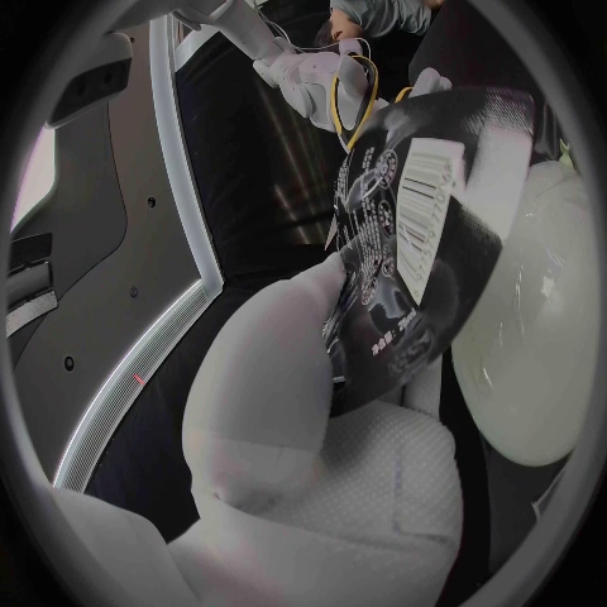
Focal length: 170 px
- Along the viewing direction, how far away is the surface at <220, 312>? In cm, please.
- Approx. 149.4 cm
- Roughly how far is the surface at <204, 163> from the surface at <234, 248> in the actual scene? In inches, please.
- Approx. 29.3 in
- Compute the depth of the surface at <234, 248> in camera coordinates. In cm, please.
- Approx. 161.0 cm
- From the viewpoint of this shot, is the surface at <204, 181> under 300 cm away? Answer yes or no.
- Yes
